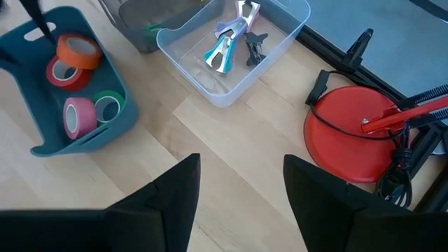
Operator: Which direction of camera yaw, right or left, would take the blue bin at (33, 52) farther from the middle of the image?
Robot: Right.
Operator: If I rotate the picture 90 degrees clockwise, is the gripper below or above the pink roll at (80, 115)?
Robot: Below.
